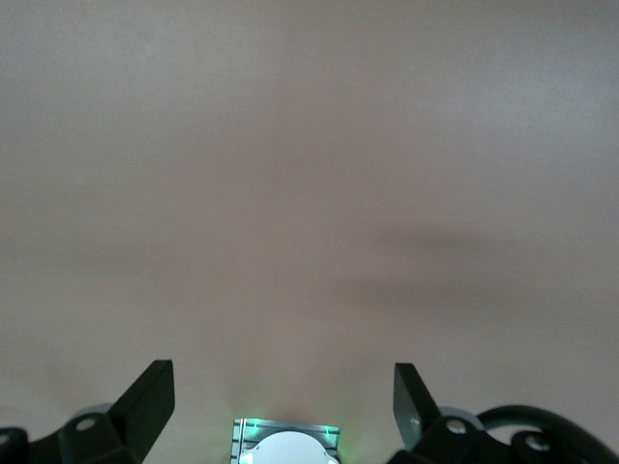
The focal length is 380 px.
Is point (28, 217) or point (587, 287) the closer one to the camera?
point (28, 217)

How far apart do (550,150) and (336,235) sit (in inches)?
13.66

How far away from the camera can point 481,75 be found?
0.525m

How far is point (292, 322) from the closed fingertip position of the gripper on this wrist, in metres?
0.475

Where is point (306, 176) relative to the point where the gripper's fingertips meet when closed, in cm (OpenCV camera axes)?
(0.2, -14.5, 39.6)

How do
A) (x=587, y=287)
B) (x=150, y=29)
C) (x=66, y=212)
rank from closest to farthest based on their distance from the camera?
(x=150, y=29)
(x=66, y=212)
(x=587, y=287)

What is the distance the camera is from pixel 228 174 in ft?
1.824

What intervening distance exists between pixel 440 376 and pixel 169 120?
61.8cm

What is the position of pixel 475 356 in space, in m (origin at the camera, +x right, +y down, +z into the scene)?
(0.289, 0.217, 0.657)

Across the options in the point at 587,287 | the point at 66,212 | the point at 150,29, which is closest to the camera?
the point at 150,29

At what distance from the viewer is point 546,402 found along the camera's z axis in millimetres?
689

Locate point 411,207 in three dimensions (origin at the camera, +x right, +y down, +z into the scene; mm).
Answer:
(154, -40, 577)

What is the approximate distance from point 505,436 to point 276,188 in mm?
601

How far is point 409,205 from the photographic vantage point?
57.6 centimetres

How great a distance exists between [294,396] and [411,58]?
0.586 metres

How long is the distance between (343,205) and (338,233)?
0.045 meters

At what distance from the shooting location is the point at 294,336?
638mm

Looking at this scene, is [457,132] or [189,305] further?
[189,305]

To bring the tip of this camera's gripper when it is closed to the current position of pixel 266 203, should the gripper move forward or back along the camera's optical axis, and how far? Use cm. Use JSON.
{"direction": "forward", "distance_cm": 40.6}

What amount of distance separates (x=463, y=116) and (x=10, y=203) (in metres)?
0.690

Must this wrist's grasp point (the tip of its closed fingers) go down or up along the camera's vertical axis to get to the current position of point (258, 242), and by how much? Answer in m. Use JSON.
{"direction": "up", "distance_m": 0.046}

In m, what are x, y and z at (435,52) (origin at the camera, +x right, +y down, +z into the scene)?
(0.172, -0.251, 0.515)

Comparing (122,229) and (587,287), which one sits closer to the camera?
(122,229)

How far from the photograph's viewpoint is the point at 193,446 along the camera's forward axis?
2.296ft

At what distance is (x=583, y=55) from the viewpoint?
520mm

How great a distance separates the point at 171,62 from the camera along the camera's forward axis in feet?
1.677

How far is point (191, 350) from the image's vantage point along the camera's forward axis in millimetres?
641
